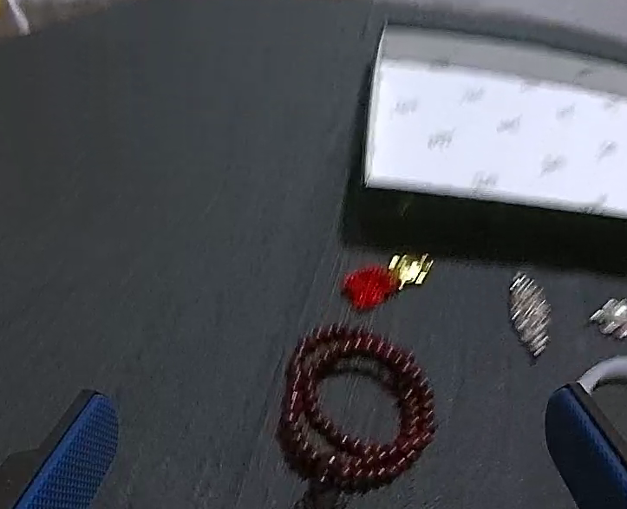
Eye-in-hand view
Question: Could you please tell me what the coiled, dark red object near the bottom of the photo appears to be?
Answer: It appears to be a beaded bracelet or necklace, wound into loops.

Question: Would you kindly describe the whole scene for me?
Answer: A dark surface holds several small decorative items, including some coiled beads, a red and gold piece, and silvery ornaments. A pale box or tray with a repeated printed pattern sits towards the upper right. Two blue-padded gripper fingers are visible at the lower left and right edges.

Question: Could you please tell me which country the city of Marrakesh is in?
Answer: Marrakesh is in Morocco.

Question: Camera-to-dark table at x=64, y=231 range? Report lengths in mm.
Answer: 276

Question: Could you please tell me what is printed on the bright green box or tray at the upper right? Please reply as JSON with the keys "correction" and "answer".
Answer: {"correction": "The box or tray at the upper right is white, not bright green.", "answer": "It has a repeated pattern of small, faint grey marks that are too blurry to read."}

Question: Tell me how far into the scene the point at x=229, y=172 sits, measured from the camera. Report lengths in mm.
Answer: 312

